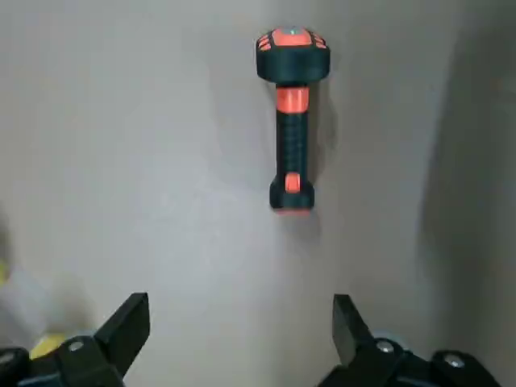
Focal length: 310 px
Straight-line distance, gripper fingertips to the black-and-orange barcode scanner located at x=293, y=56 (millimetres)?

208 mm

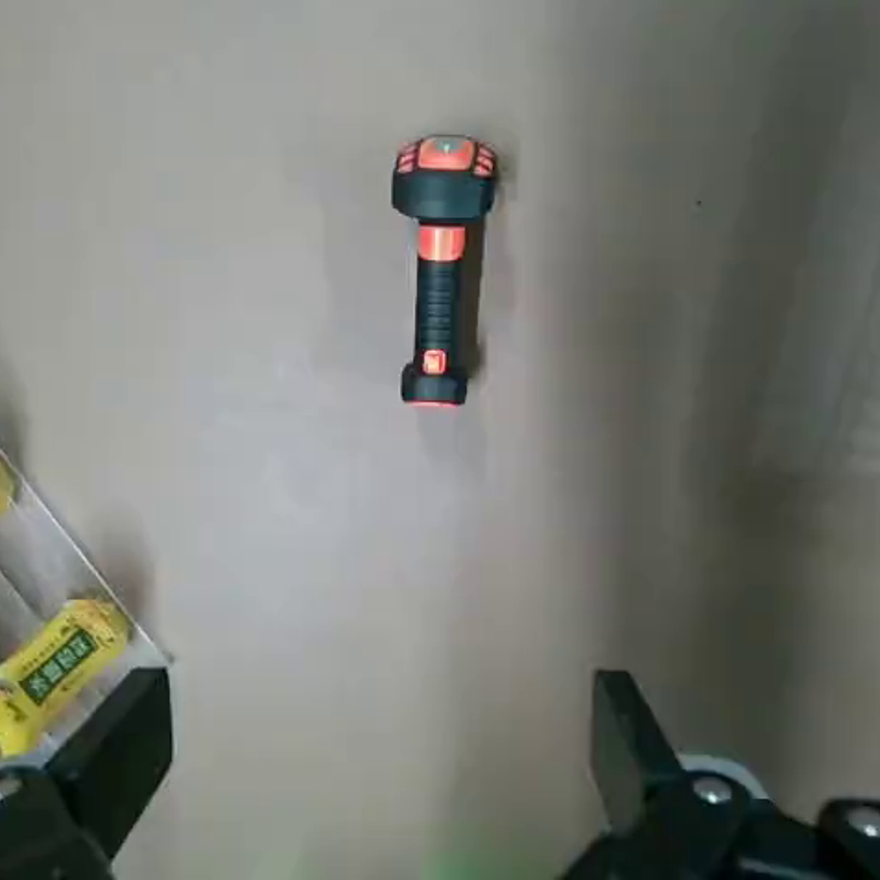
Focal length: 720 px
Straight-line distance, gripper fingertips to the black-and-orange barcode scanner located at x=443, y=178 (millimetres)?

378 mm

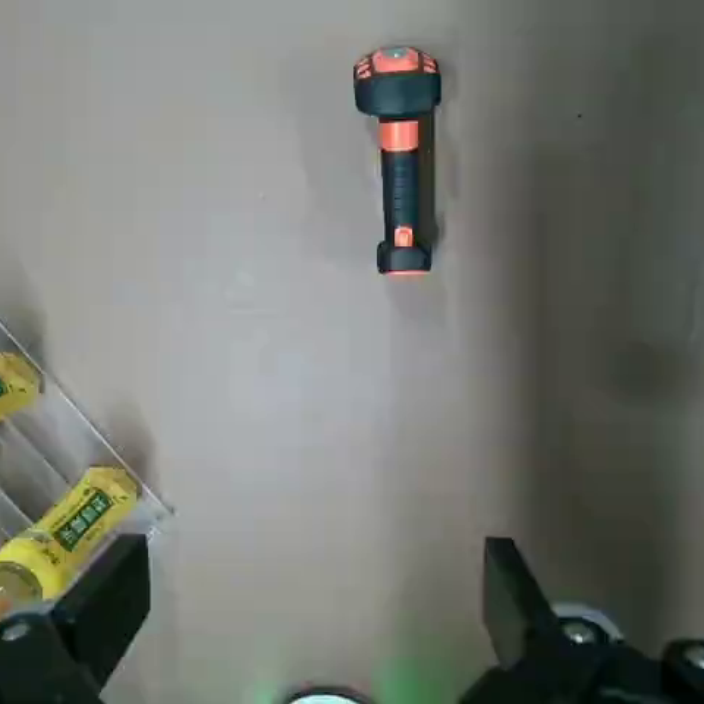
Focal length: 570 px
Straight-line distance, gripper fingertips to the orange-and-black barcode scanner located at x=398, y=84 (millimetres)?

396 mm

